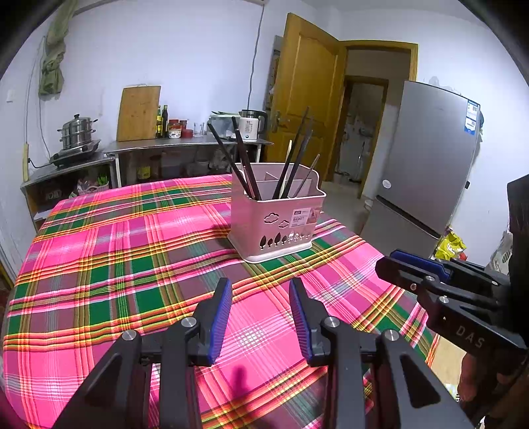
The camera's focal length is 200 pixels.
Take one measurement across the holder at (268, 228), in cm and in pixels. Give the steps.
Real size ≈ 15.4 cm
Edges: (231, 210), (318, 216)
Apparent size = √((318 - 231)² + (216 - 210)²) = 87 px
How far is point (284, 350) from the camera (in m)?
0.207
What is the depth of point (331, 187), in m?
3.117
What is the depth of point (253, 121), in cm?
127.9
